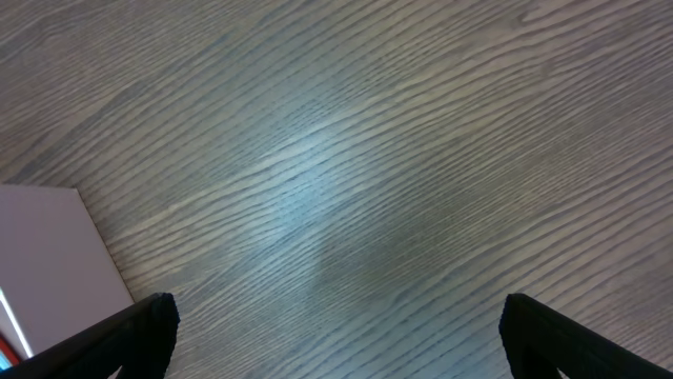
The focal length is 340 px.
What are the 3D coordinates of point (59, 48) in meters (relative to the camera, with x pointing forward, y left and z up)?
(0.323, 0.262, 0.133)

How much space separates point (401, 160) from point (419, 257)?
8.7 centimetres

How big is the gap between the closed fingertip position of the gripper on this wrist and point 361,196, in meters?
0.215

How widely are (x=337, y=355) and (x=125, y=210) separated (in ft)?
0.762

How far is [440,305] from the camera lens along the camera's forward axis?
0.298m

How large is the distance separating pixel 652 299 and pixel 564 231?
3.65 inches

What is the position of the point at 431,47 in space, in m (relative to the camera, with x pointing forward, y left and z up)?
(0.312, -0.090, 0.129)

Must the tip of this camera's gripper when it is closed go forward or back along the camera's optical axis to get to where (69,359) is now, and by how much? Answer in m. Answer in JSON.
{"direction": "back", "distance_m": 0.034}

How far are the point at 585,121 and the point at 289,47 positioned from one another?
0.276m

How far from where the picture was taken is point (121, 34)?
323 mm

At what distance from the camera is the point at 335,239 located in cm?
30.5

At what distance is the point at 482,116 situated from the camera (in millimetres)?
307

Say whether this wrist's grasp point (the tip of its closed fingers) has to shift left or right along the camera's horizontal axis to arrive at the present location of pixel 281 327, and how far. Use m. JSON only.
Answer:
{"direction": "left", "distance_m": 0.046}

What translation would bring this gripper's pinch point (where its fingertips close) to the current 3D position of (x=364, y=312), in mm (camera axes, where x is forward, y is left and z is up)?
(205, -27, -74)

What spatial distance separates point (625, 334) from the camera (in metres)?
0.291

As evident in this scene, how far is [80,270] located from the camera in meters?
0.270

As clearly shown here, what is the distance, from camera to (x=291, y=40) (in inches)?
12.48

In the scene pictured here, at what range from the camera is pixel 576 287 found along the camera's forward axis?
0.295m

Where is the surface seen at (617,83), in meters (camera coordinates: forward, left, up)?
(0.304, -0.256, 0.094)

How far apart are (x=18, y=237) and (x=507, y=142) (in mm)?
388

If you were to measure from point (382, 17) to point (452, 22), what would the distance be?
0.065 m

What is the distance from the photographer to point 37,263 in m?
0.237
